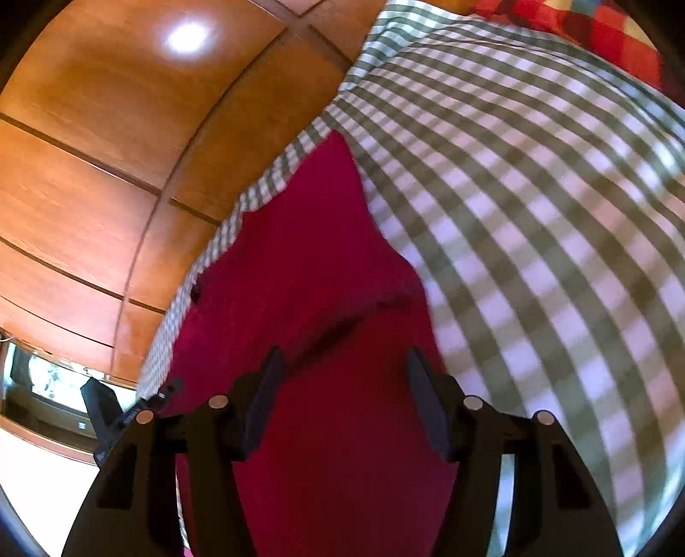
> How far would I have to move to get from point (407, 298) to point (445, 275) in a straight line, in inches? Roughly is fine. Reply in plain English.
The distance is about 1 in.
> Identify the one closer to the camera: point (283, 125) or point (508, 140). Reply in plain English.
That would be point (508, 140).
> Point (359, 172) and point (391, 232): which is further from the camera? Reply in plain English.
Point (359, 172) is further.
